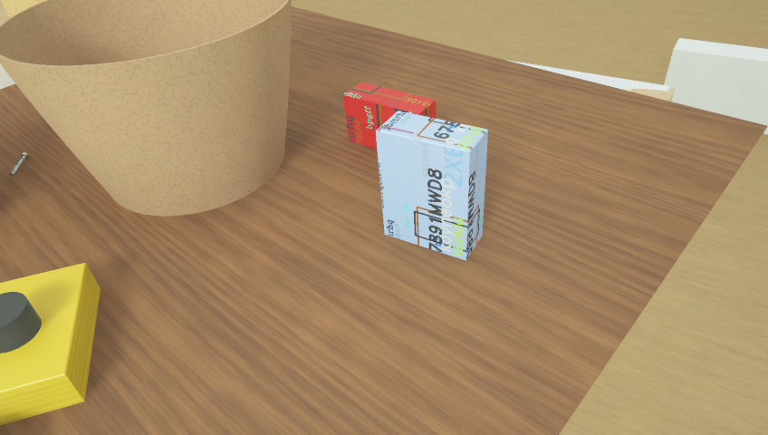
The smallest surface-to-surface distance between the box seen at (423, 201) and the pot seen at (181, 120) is 8.1 cm.
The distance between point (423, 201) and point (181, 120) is 13.4 cm.
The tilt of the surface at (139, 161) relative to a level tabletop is 77°.
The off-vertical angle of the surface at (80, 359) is 0°.
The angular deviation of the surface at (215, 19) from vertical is 12°.
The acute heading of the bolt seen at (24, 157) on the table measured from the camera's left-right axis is 83°.
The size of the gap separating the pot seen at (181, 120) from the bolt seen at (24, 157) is 6.9 cm.
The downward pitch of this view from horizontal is 38°.
